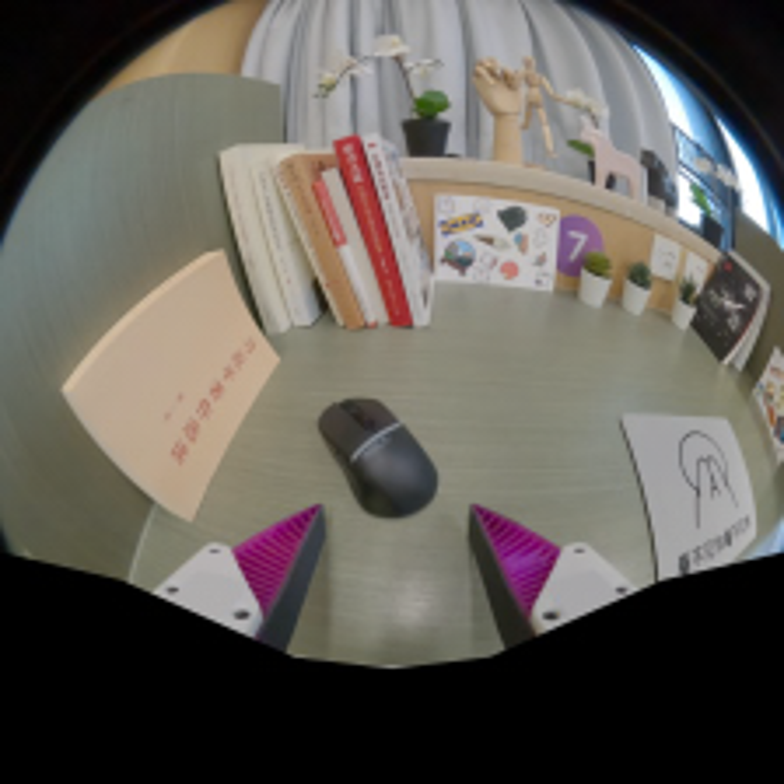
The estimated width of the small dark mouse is 4.9 cm.
